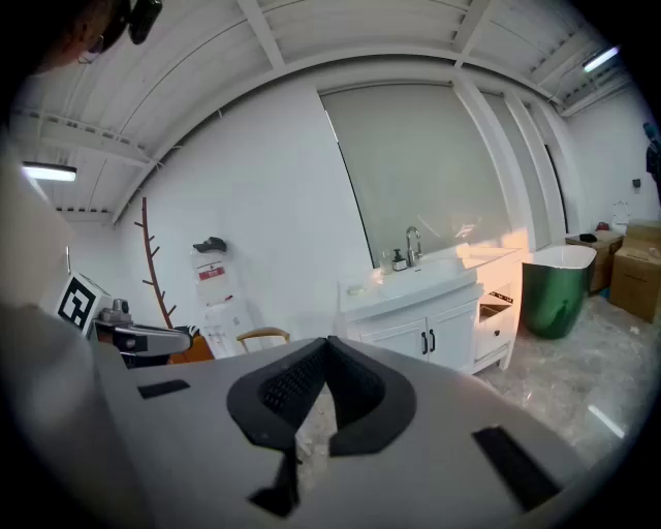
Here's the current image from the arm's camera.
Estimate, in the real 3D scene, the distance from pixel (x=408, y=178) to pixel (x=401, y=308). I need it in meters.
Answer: Somewhere around 1.087 m.
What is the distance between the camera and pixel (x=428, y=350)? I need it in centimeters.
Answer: Around 59.0 cm.
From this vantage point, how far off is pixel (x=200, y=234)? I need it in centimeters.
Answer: That's 118.6 cm.
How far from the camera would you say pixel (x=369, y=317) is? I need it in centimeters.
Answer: Pixel (x=369, y=317) sits about 58.9 cm away.
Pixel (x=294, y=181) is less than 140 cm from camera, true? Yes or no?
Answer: yes
